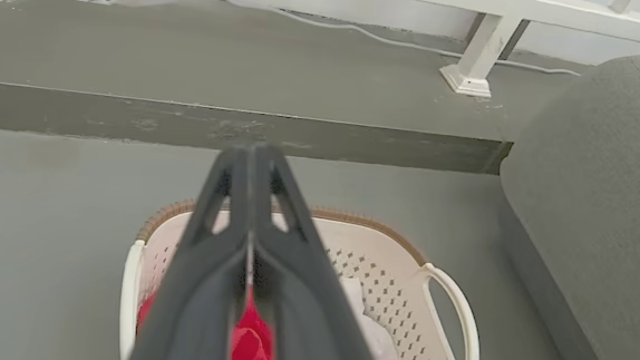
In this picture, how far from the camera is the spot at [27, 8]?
75.3 centimetres
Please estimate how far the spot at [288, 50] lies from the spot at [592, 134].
47.2 centimetres
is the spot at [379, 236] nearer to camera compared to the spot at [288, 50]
yes
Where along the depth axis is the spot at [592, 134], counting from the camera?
63.7 centimetres
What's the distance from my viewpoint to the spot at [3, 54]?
66.2 centimetres
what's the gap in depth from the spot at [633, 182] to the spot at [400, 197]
25.7 centimetres
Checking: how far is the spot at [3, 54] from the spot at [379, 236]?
53.6 centimetres
